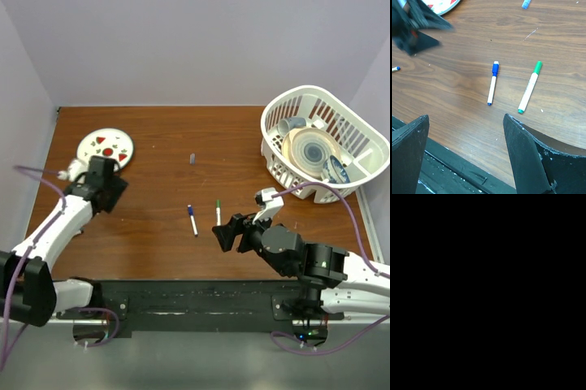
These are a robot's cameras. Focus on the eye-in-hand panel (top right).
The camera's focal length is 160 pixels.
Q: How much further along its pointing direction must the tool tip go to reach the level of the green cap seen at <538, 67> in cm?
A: about 19.1 centimeters
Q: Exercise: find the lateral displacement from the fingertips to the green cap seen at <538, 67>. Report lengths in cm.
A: right by 15.7 centimeters
